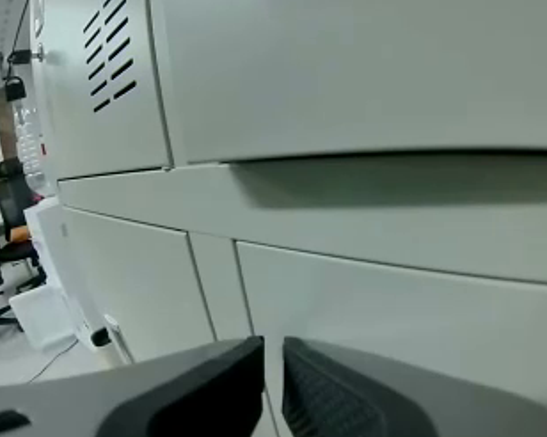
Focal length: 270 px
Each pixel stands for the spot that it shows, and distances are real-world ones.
* **distance the spot at (167, 70) to the spot at (446, 309):** 5.1 inches
* **the spot at (80, 27) depth (from camera):** 5.3 inches
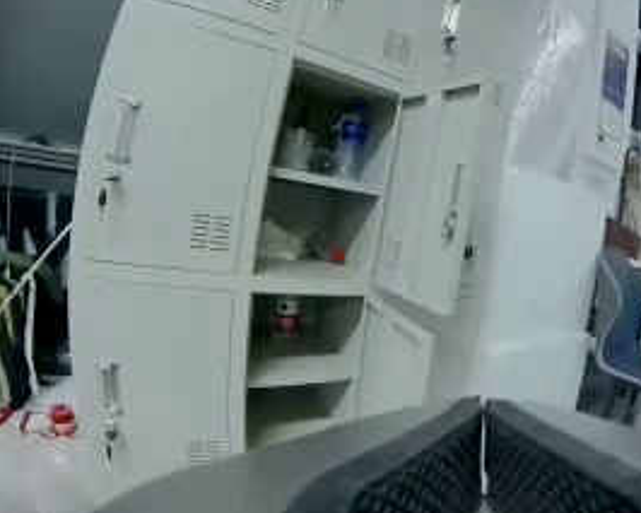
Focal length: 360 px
* **distance the spot at (526, 128) to the spot at (596, 232):** 17.6 inches
* **the spot at (500, 348) depth (from camera):** 36.0 inches
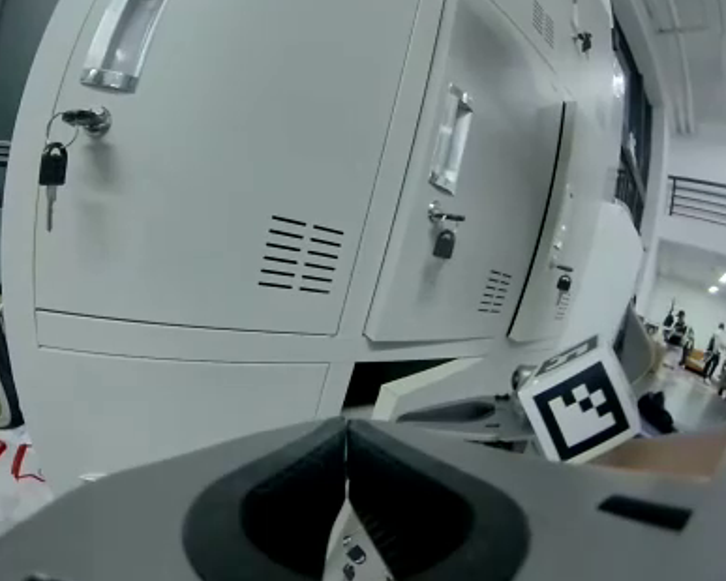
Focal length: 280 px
* **distance the spot at (486, 180) to the spot at (276, 132):** 9.7 inches
* **the spot at (400, 105) depth (from camera):** 9.4 inches
